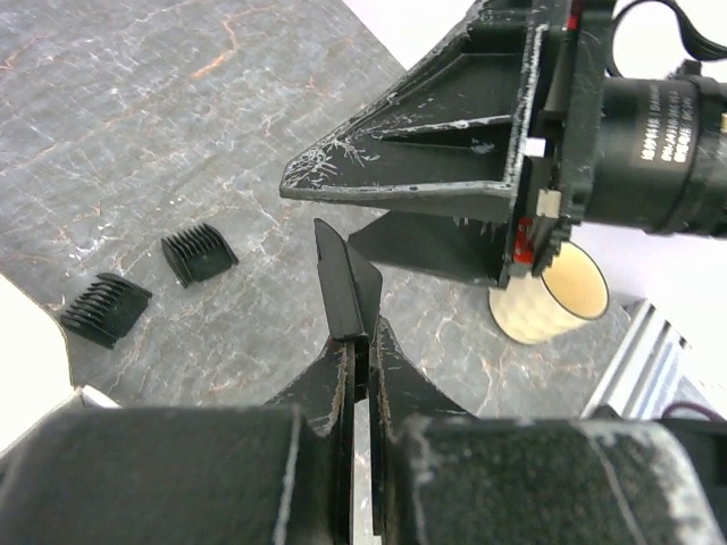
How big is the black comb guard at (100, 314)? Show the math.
Real span ≈ 5.0 cm
Edges: (84, 338), (125, 280)
Apparent span = √((125 - 84)² + (338 - 280)²) = 71 px
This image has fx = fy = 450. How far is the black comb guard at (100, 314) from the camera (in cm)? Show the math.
Depth = focal length · real span / apparent span = 450 · 5.0 / 71 = 31.7 cm
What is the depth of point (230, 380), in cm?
34.3
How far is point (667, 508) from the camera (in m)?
0.03
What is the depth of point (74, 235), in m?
0.34
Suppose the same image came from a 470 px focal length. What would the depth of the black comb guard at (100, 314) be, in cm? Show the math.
Depth = focal length · real span / apparent span = 470 · 5.0 / 71 = 33.1 cm
